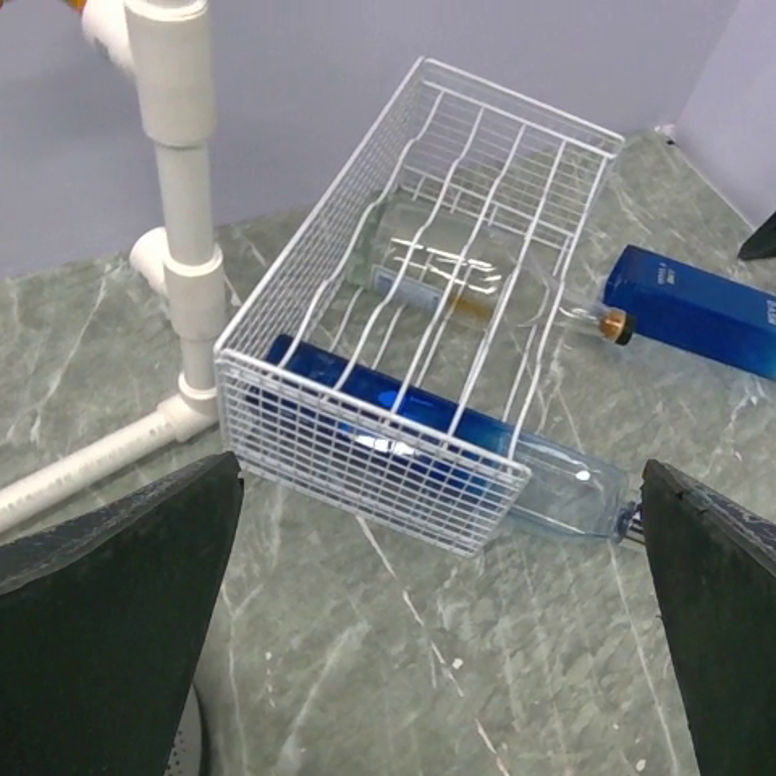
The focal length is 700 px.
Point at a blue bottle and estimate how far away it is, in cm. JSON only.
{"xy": [699, 311], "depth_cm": 66.0}
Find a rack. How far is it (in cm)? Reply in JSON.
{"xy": [380, 459], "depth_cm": 45.5}
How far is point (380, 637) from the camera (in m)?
0.482
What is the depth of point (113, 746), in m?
0.096
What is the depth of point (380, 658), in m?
0.475
